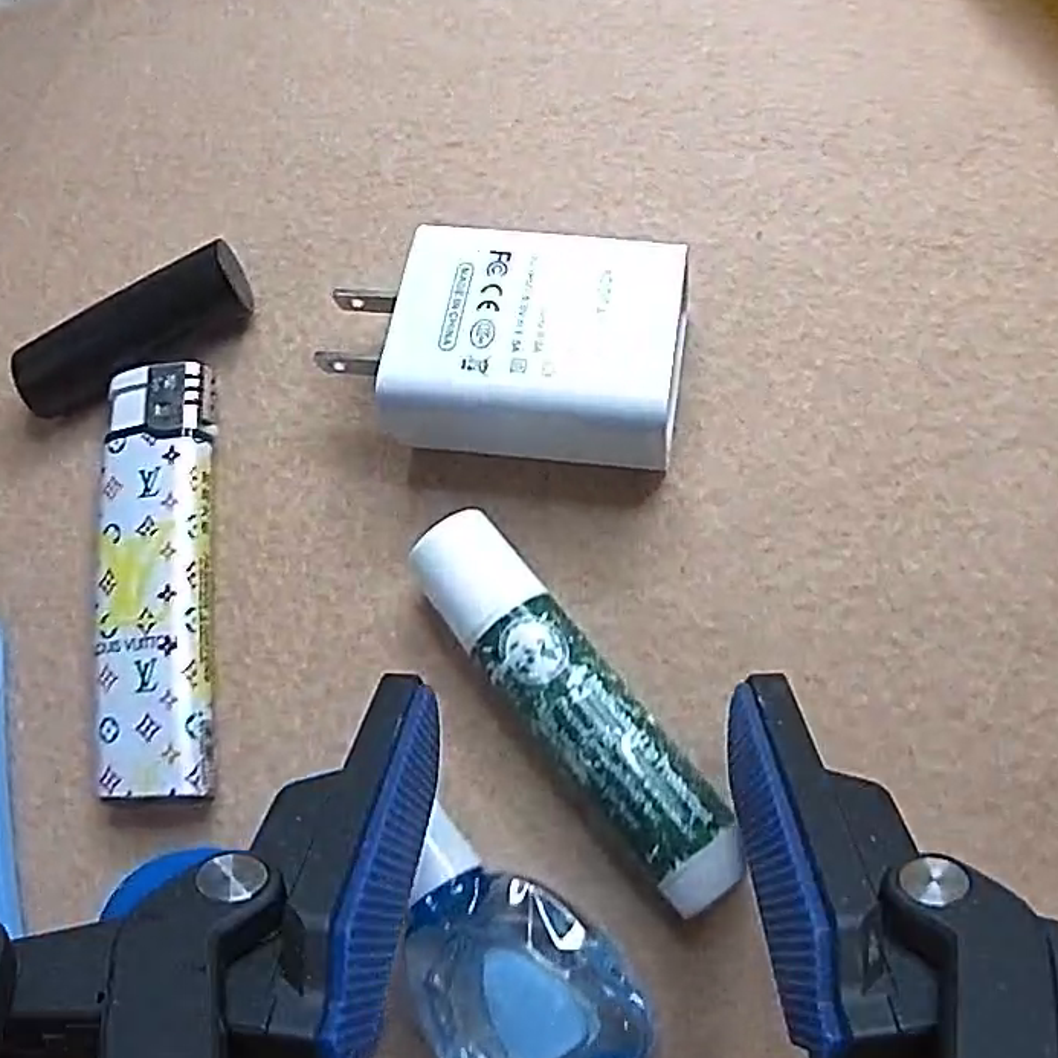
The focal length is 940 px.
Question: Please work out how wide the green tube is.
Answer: 0.7 in

